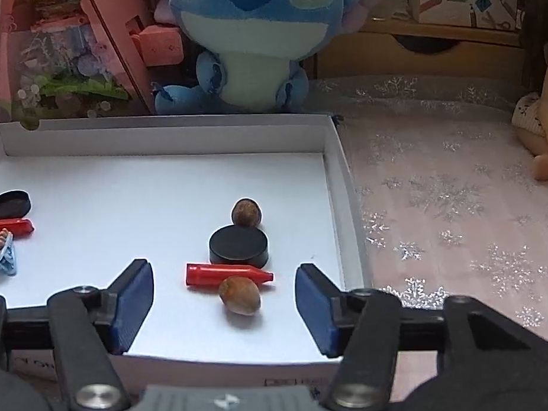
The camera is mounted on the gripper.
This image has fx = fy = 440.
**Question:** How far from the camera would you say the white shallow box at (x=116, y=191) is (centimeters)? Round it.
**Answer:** 32 cm

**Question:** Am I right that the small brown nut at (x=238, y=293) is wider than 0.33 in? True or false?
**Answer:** true

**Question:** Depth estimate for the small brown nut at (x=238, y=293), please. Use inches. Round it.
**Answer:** 8 in

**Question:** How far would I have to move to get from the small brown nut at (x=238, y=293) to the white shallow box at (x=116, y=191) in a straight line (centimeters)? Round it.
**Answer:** 15 cm

